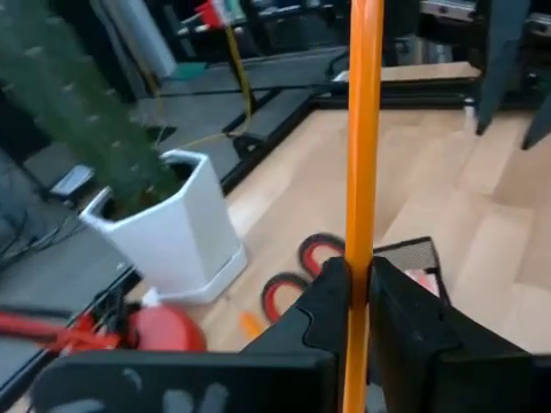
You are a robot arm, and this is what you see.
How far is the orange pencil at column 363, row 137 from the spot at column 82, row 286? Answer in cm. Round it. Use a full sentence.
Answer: The orange pencil at column 363, row 137 and the spot at column 82, row 286 are 243 centimetres apart.
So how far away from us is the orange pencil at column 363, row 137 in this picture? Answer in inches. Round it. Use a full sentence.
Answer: Relative to the camera, the orange pencil at column 363, row 137 sits at a depth of 3 inches.
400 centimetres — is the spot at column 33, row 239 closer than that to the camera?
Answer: Yes.
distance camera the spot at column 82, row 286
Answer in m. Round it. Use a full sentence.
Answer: The camera sees the spot at column 82, row 286 at a depth of 2.20 metres.
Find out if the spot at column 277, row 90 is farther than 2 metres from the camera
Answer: Yes.
